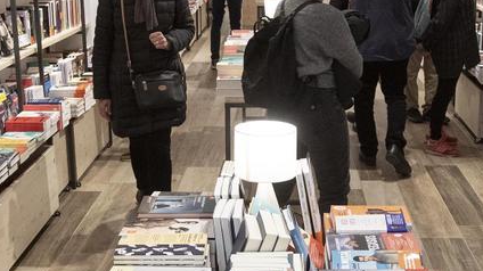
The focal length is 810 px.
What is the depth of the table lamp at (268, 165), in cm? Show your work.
Edge pixels: (268, 119), (268, 203)
Real span ≈ 29.9 cm
Span in pixels = 203 - 119 = 84 px
Distance = focal length × real span / span in pixels = 810 × 29.9 / 84 = 288.3 cm
